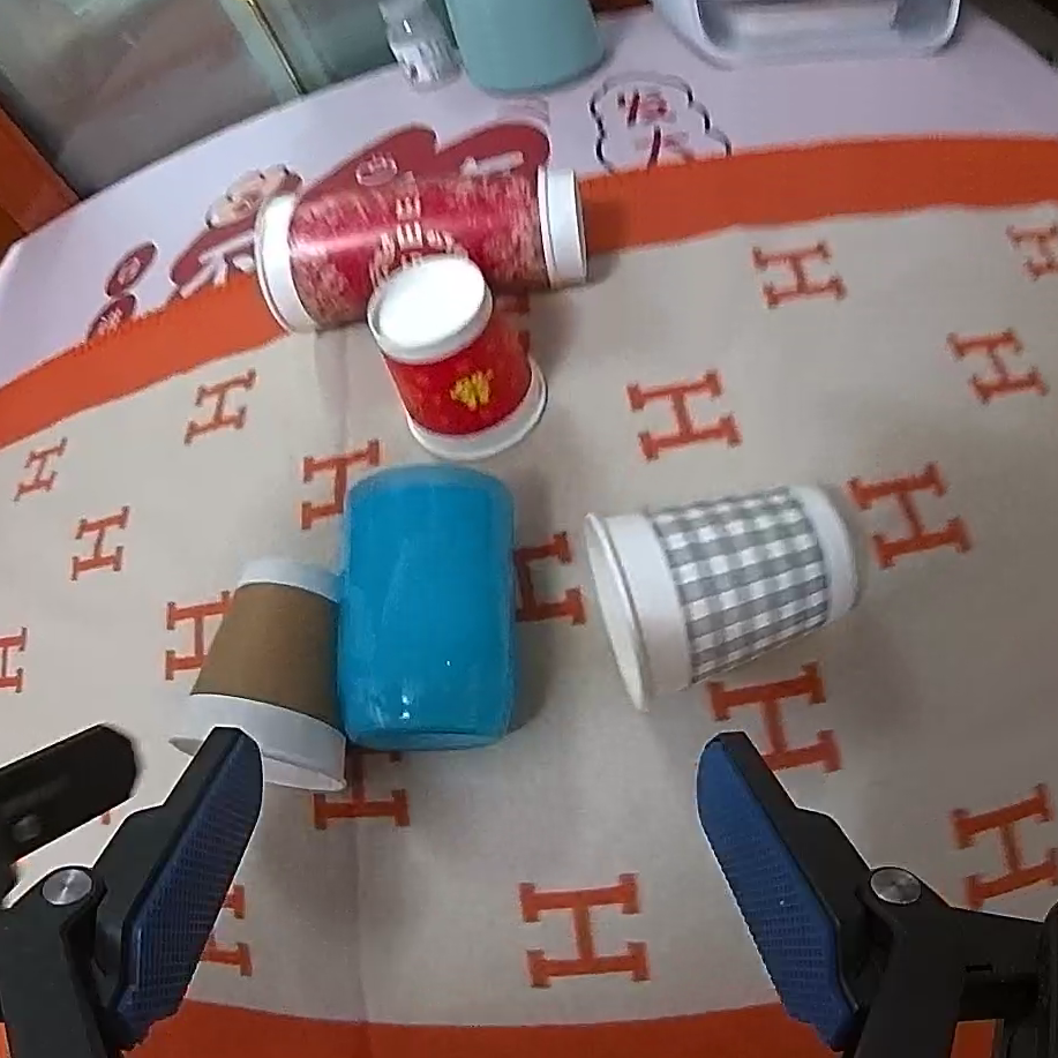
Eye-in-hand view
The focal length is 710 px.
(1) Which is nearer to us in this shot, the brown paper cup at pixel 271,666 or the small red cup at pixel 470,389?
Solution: The brown paper cup.
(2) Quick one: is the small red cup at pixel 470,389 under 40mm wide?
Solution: No.
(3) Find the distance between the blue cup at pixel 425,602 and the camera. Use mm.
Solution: 273mm.
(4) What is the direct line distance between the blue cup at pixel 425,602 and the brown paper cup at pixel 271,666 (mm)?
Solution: 71mm.
